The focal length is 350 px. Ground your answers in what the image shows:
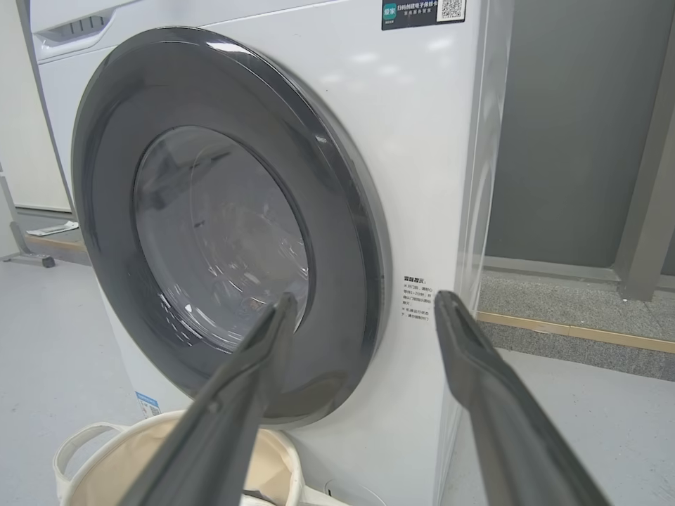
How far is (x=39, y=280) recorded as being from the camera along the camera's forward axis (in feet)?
5.766

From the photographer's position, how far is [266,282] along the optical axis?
0.548 meters

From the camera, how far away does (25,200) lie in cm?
194.1

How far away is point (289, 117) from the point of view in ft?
1.052

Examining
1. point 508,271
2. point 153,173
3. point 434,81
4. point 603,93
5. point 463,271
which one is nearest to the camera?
point 434,81

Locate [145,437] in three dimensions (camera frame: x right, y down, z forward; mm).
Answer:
(-305, 295, 567)

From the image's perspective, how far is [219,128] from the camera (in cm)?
39.4

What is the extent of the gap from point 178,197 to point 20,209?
2.048 meters

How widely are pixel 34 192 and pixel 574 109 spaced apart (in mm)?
2497

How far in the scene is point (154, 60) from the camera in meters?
0.371

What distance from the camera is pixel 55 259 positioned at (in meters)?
1.993

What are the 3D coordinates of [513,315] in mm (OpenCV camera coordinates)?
(517, 184, 976)

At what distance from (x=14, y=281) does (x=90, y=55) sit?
1.891 metres

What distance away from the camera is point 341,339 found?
379mm

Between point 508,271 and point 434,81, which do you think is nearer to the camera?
point 434,81

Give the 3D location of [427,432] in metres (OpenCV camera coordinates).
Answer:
(0.111, 0.221, 0.415)

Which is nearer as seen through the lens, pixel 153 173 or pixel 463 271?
pixel 463 271

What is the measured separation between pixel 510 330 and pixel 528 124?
633mm

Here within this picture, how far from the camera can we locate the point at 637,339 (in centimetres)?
84.0

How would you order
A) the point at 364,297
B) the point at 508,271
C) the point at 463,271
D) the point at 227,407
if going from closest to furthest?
the point at 227,407, the point at 364,297, the point at 463,271, the point at 508,271

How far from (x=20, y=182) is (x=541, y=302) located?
2.523 meters

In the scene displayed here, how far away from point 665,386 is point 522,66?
3.207 ft

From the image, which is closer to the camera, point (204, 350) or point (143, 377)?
point (204, 350)
